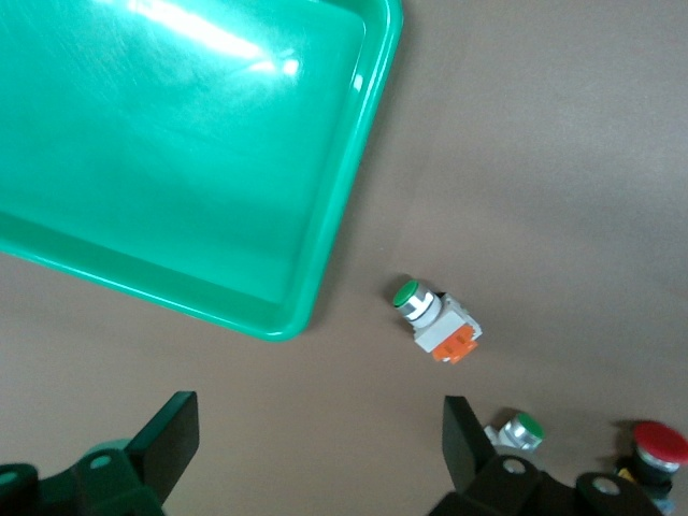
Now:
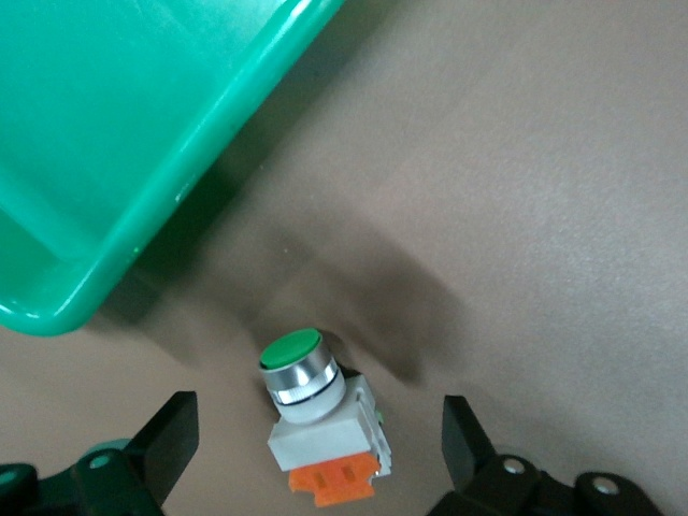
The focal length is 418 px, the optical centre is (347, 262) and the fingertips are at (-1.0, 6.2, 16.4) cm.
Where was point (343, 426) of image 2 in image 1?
[447, 317]
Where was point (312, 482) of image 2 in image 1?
[445, 352]
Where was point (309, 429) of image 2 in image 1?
[431, 327]
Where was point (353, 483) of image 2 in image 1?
[464, 343]
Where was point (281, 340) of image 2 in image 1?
[399, 291]
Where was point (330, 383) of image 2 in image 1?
[432, 301]
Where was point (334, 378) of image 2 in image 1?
[433, 299]
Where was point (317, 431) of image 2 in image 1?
[436, 326]
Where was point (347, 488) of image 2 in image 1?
[463, 347]
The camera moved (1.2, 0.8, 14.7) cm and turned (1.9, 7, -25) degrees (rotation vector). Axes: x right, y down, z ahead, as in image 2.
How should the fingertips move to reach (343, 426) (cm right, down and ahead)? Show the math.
In image 1: (447, 317)
Lens distortion: small
Without the rotation = (447, 317) rotated by (-1.9, -7, 25) degrees = (361, 356)
Shift in y = 356 − 426 = -70 px
Pixels from centre = 356 − 262 = 94 px
Depth = (focal length × move down − pixels from centre × move ahead) / shift = (418 × 0.8 − 94 × 14.7) / (-70) = (334.4 − 1381.8) / (-70) = -1047.4 / (-70) = 15.0 cm
Right of the camera = (x − centre x) × depth / focal length = (343 − 347) × 15.0 / 418 = -0.1 cm
Down from the camera = (y − centre y) × depth / focal length = (426 − 262) × 15.0 / 418 = 5.9 cm
Offset = (right, down, depth) − fingertips = (-0.1, 5.9, 15.0) − (-1.0, 6.2, 16.4) = (0.9, -0.3, -1.4) cm
Between the fingers? yes
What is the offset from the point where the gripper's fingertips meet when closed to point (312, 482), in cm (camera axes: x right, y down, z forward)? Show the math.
In image 1: (445, 352)
Lens distortion: small
Without the rotation = (445, 352) rotated by (-1.9, -7, 25) degrees = (345, 387)
Shift in y = 387 − 482 = -95 px
Pixels from centre = 387 − 262 = 125 px
Depth = (focal length × move down − pixels from centre × move ahead) / shift = (418 × 0.8 − 125 × 14.7) / (-95) = (334.4 − 1837.5) / (-95) = -1503.1 / (-95) = 15.8 cm
Right of the camera = (x − centre x) × depth / focal length = (312 − 347) × 15.8 / 418 = -1.3 cm
Down from the camera = (y − centre y) × depth / focal length = (482 − 262) × 15.8 / 418 = 8.3 cm
Offset = (right, down, depth) − fingertips = (-1.3, 8.3, 15.8) − (-1.0, 6.2, 16.4) = (-0.3, 2.1, -0.6) cm
Between the fingers? no
